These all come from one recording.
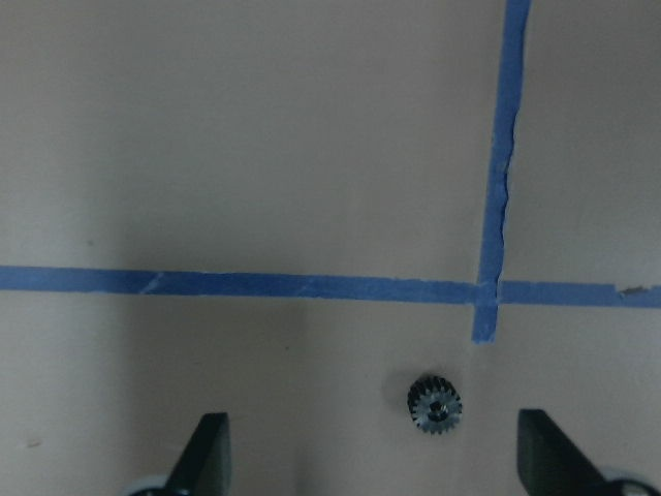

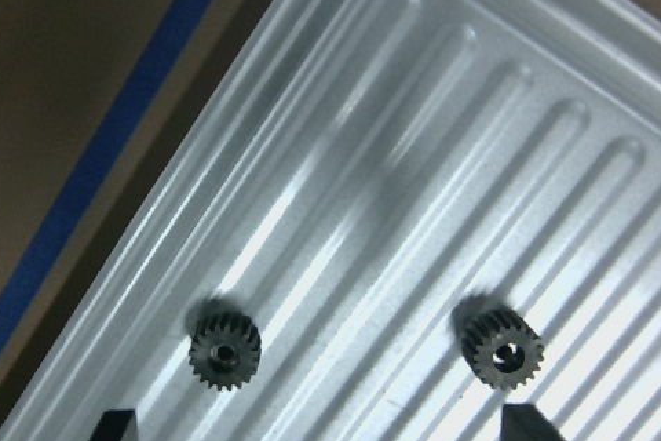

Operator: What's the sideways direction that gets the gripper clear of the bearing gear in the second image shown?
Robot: right
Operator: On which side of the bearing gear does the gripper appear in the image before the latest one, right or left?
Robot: left
